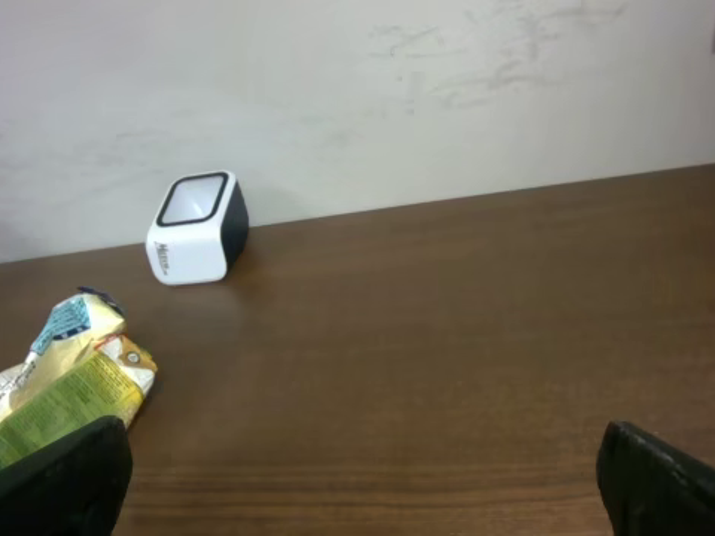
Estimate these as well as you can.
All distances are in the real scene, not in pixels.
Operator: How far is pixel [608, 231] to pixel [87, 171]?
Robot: About 64.0 cm.
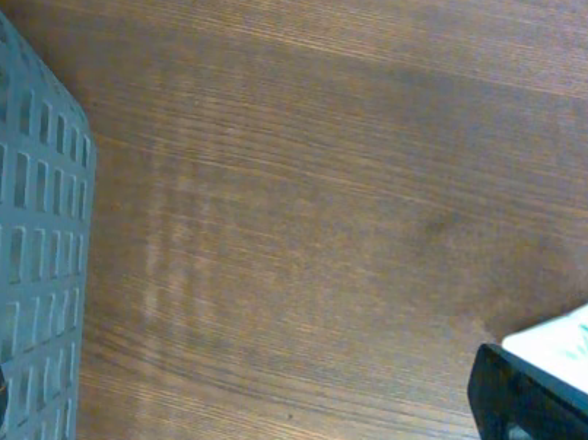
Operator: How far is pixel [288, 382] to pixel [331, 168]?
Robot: About 16.4 cm.
